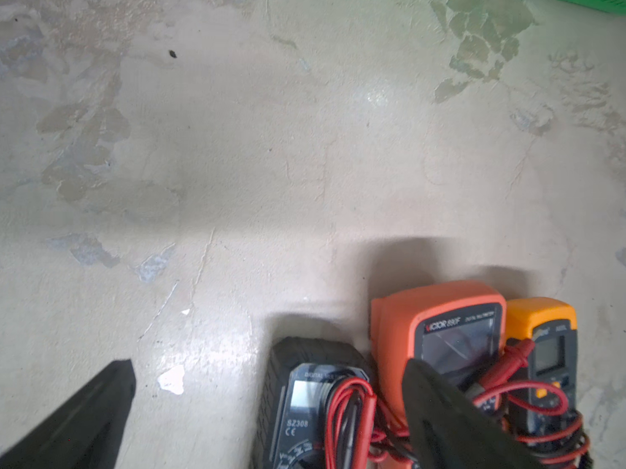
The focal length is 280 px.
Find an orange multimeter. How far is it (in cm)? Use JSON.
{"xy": [441, 324], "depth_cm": 16.6}
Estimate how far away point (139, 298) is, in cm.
17.2
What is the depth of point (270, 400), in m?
0.17
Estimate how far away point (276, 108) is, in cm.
18.5
